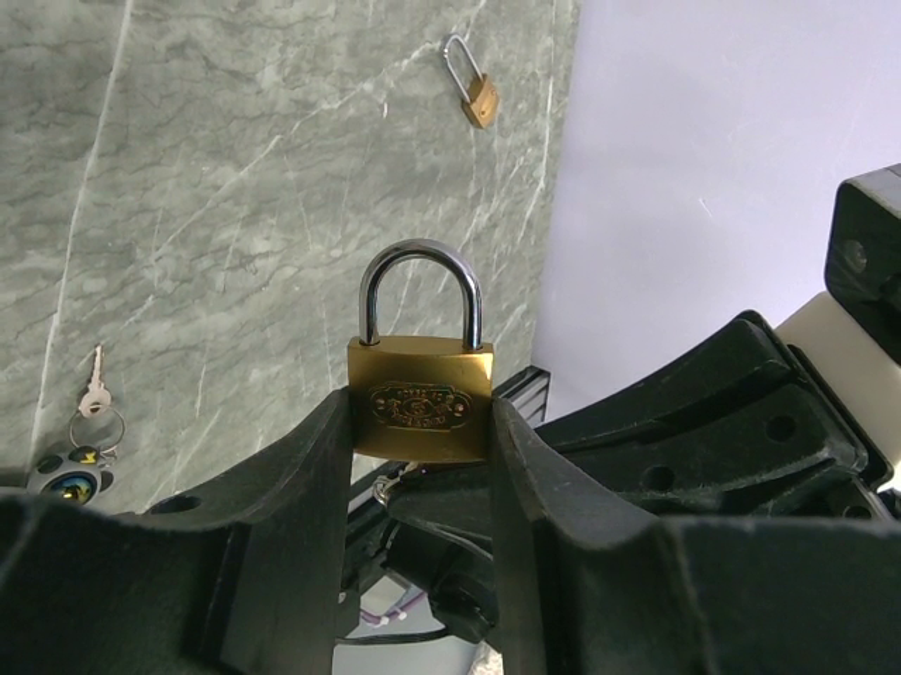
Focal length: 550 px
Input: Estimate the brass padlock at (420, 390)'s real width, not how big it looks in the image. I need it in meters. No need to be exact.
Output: Around 0.04 meters across.
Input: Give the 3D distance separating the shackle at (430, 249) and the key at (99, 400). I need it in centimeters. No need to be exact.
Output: Around 21 centimeters.
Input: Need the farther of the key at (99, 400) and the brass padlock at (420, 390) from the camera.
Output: The key lies farther out.
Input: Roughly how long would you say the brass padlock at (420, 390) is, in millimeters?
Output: Approximately 57 millimeters.
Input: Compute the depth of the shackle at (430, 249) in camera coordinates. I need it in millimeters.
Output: 131 millimeters.
